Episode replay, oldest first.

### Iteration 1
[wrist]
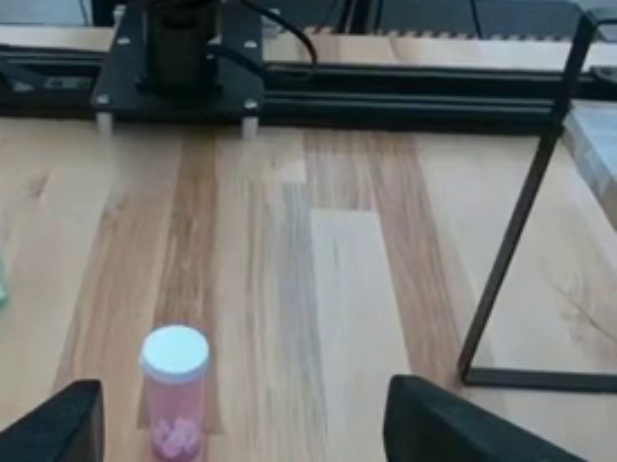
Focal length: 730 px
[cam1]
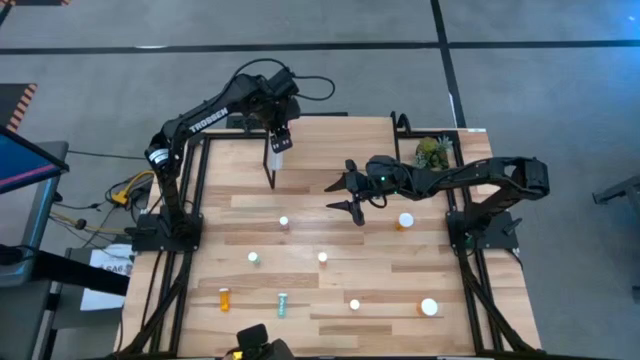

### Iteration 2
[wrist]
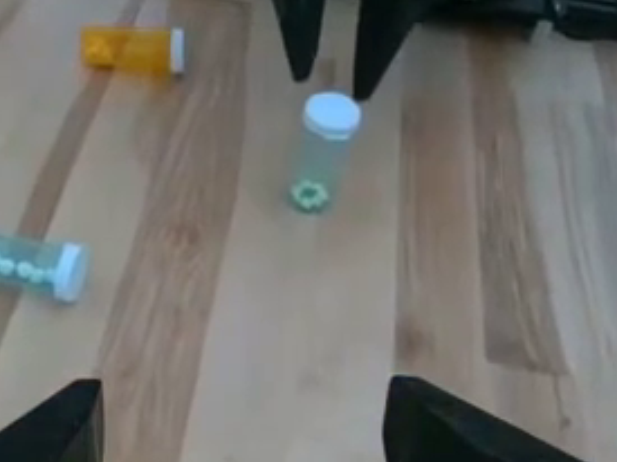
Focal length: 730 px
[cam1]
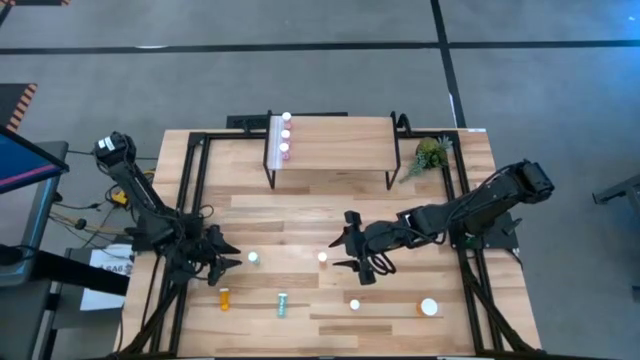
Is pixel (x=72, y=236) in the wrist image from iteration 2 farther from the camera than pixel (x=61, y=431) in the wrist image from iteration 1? yes
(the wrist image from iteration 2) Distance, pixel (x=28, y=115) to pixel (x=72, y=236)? 9.5 centimeters
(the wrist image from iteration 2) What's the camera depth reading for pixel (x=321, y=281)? 36.8 centimeters
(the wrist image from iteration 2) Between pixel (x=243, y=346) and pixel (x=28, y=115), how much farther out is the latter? 6.8 centimeters
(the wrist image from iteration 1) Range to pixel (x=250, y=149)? 52.9 centimeters
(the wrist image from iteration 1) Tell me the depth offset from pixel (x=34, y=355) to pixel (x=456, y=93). 25.8 centimeters
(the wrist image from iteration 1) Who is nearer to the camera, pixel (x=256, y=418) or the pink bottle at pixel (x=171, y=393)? the pink bottle at pixel (x=171, y=393)
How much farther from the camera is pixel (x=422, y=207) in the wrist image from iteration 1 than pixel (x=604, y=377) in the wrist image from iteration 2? 12.7 centimeters
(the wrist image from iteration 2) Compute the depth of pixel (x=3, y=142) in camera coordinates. 38.5 centimeters
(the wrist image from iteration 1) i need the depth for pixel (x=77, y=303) 38.1 centimeters
